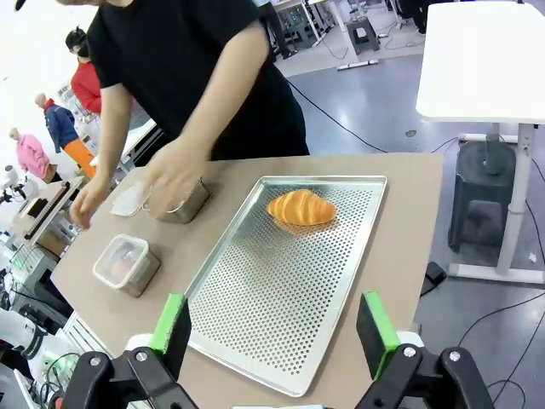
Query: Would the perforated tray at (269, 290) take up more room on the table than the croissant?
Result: Yes.
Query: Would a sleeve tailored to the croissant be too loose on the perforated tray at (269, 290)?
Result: No.
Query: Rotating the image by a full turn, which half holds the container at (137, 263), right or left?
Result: Left.
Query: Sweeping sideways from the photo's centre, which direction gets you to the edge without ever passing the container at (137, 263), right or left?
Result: Right.
